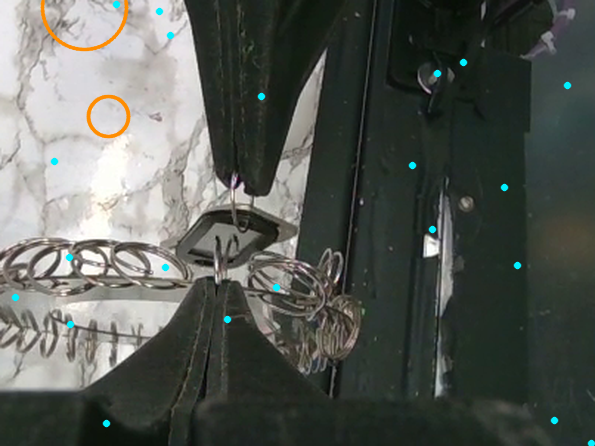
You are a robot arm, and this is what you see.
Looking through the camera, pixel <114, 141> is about 36.9 centimeters away.
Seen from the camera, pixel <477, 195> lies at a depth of 42.1 centimeters.
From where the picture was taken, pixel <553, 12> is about 49.7 centimeters away.
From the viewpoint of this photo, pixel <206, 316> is 11.3 centimeters away.
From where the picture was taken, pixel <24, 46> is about 37.5 centimeters away.
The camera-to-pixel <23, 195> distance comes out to 34.3 centimeters.
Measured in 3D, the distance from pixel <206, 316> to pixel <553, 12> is 48.7 centimeters.
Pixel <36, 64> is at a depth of 37.3 centimeters.
